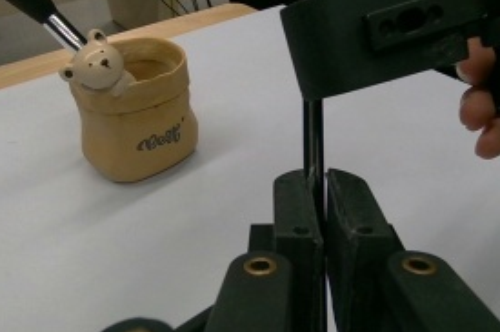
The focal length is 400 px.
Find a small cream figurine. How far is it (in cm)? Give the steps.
Location: (95, 69)
Edge pixels: (87, 87), (116, 50)
Size in pixels = sqrt((116 - 87)^2 + (87 - 50)^2) = 47 px
Actual size: about 2.7 cm
Distance from the camera = focal length * actual size / size in pixels = 400 * 2.7 / 47 = 23.0 cm
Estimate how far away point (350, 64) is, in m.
0.10
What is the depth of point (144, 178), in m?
0.29
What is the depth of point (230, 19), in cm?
57.0
